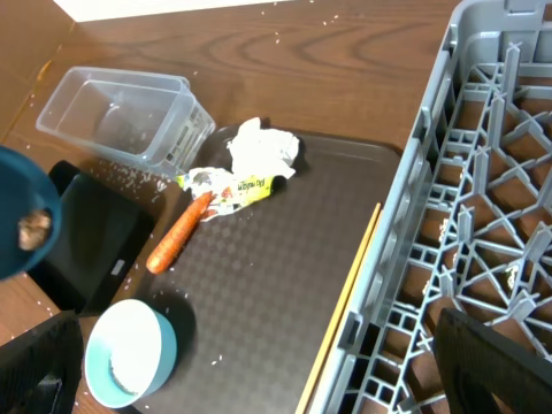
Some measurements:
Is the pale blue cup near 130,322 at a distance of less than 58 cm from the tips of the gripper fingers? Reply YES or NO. YES
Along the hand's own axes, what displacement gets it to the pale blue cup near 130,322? left 16.9 cm, down 26.3 cm, forward 29.8 cm
